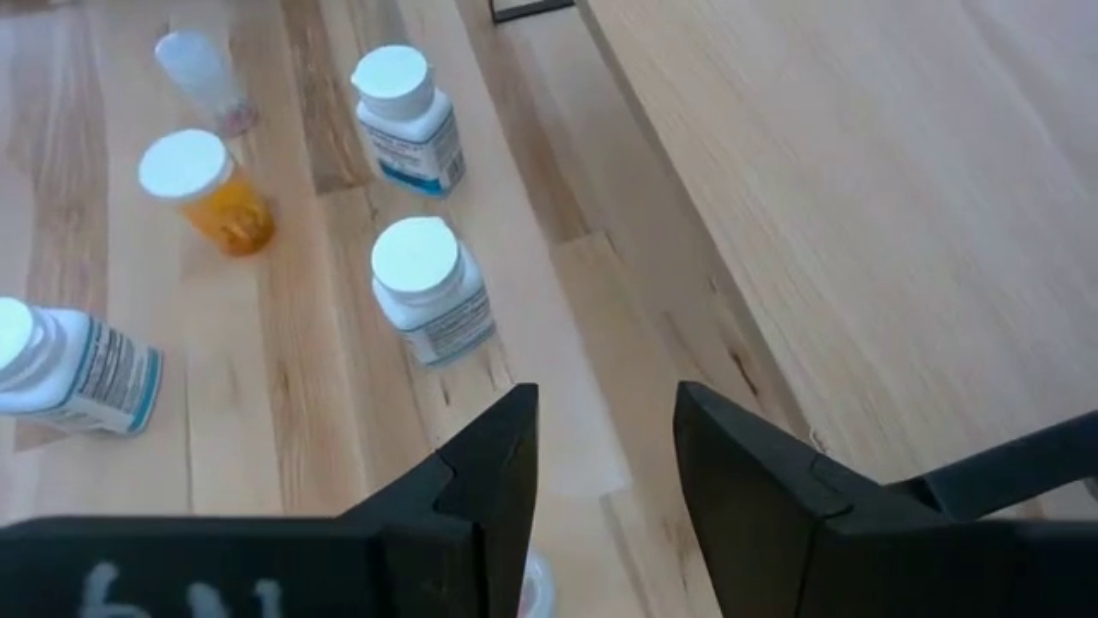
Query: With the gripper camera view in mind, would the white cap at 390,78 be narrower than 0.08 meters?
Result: Yes
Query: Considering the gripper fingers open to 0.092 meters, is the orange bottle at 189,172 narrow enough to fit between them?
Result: Yes
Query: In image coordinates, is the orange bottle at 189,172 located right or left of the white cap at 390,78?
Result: left
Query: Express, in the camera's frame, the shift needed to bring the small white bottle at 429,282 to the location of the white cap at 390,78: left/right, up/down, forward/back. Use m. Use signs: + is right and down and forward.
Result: [-0.033, -0.111, 0.051]
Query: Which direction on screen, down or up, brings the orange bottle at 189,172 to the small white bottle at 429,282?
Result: down
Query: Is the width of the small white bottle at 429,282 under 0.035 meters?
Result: No
